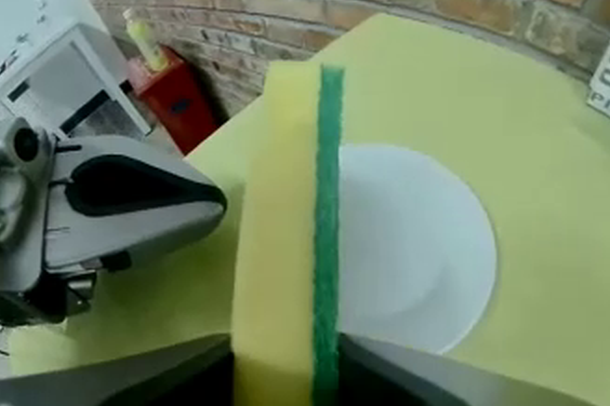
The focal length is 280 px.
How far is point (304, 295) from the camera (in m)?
0.090
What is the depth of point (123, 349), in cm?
17.1
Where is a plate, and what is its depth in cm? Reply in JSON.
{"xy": [415, 231], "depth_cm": 17.4}
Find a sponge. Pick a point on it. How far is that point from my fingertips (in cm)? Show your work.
Where the fingertips would meet: at (277, 334), depth ≈ 10.7 cm
Sponge: at (287, 252), depth ≈ 9.6 cm
Ahead = object depth − fingertip depth = 9.6 − 10.7 = -1.1 cm
Right of the fingertips ≈ 0.4 cm
Down from the fingertips ≈ -3.6 cm
Total distance = √(ahead² + right² + down²) = √((-1.1)² + 0.4² + (-3.6)²) = 3.8 cm
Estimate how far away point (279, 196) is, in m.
0.101
